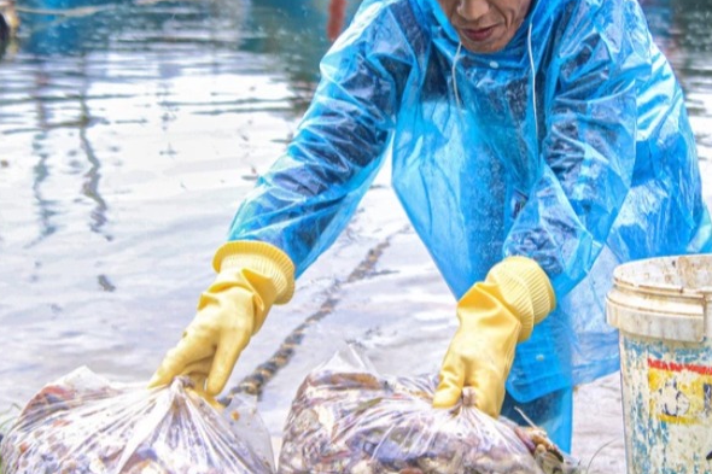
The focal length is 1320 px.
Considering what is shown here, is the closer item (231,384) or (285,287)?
(285,287)

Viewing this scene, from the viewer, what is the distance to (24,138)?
7589 mm

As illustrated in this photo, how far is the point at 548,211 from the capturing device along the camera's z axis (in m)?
2.33

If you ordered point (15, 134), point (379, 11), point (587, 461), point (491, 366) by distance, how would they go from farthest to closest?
point (15, 134) > point (587, 461) > point (379, 11) > point (491, 366)

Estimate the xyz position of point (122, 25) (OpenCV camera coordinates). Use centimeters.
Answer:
(-237, -215, 1345)

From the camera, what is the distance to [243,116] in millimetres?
8446

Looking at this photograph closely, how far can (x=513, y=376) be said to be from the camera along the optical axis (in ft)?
9.06

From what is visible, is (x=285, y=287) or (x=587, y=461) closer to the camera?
(x=285, y=287)

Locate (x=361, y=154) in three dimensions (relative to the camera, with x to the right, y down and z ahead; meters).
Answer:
(0.01, -0.17, 2.68)

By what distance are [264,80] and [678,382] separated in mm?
8197

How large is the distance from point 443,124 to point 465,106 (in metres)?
0.09

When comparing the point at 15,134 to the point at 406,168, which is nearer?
the point at 406,168

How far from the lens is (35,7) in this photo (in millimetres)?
15037

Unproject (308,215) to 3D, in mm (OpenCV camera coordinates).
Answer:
(-92, -42, 2569)

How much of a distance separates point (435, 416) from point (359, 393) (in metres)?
0.18

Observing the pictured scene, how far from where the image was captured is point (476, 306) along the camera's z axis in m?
2.25

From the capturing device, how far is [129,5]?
15.2 meters

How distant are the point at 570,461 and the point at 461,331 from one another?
34cm

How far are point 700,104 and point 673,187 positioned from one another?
673 centimetres

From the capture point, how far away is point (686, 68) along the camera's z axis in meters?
11.1

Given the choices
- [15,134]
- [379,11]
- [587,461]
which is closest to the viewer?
[379,11]

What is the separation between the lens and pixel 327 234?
266 cm

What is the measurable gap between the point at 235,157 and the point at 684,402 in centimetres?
525
